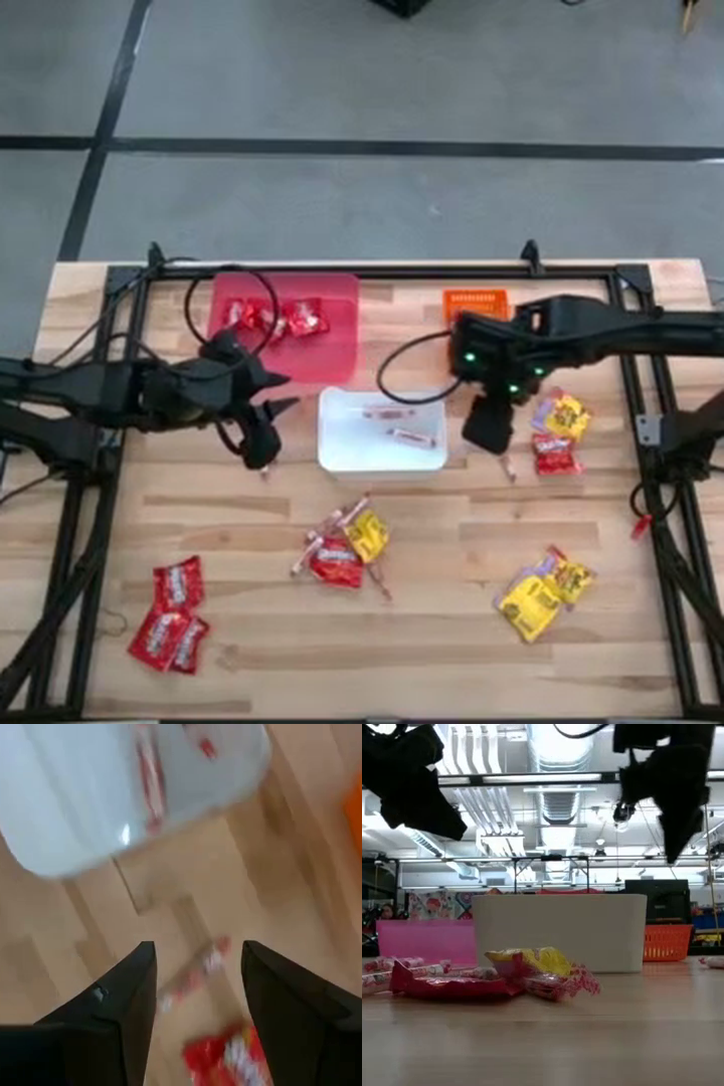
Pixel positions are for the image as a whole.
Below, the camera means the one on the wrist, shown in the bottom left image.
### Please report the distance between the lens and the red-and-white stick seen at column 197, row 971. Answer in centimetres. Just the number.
25.2

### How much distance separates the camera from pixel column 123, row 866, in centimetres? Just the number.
24.4

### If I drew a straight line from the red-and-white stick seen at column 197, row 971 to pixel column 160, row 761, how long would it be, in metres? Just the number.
0.155

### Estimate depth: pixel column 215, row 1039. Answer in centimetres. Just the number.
25.6

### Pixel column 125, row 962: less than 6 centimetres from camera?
no

